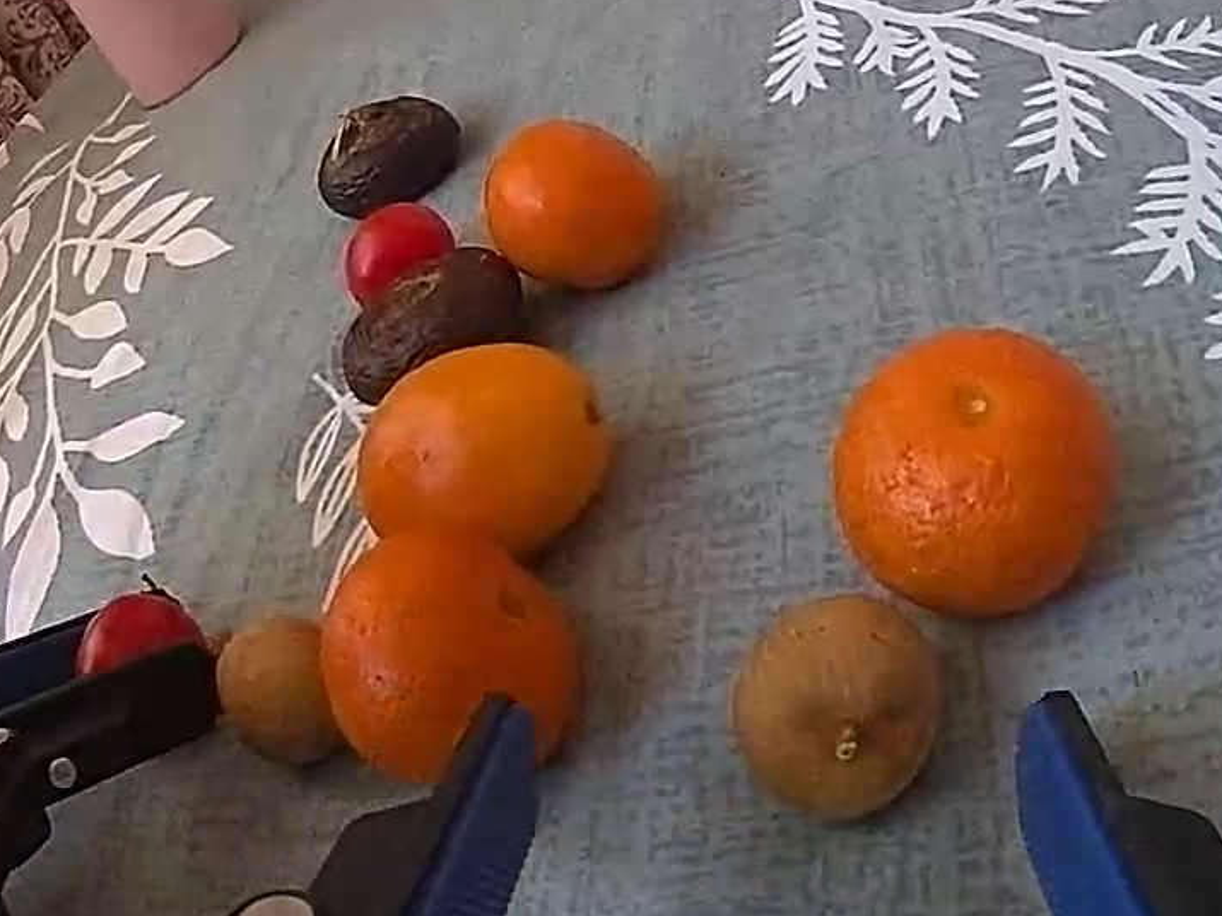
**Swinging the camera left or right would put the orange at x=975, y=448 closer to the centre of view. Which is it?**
right

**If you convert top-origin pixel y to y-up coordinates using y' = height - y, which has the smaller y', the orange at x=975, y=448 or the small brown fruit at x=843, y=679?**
the small brown fruit

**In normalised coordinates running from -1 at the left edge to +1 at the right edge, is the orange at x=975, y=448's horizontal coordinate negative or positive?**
positive

